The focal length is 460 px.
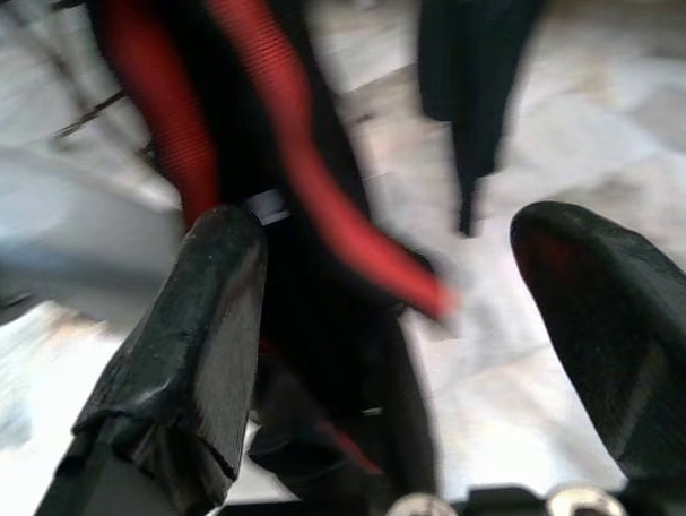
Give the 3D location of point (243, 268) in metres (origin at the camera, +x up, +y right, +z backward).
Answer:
(-0.002, -0.016, -0.075)

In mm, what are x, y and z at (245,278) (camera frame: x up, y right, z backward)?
(-3, -16, -75)

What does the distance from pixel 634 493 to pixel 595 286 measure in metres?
0.029

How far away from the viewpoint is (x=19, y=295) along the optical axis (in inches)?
9.84

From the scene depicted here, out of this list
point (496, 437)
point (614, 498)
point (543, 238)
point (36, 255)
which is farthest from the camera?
point (496, 437)

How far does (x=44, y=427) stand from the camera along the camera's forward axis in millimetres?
867

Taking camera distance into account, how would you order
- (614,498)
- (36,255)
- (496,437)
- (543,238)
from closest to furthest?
(614,498) → (543,238) → (36,255) → (496,437)

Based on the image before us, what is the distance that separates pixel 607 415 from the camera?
7.2 cm

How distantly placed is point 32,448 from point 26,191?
0.833 meters

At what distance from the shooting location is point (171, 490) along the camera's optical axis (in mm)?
69

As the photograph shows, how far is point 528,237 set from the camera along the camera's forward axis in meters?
0.095

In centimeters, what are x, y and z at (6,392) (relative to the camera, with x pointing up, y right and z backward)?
(-26.2, -65.9, -90.4)

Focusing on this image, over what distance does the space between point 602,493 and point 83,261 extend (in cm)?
25.3

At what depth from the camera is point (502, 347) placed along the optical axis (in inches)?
33.22

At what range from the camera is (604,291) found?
0.229 feet

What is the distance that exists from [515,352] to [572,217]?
0.826 meters

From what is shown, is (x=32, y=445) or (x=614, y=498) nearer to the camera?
(x=614, y=498)

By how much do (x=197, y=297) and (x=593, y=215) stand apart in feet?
0.231

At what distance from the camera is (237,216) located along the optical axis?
8.7cm

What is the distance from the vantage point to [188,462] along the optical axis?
2.68 inches

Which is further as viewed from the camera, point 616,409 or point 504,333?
point 504,333

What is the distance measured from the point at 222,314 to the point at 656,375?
6.0 cm
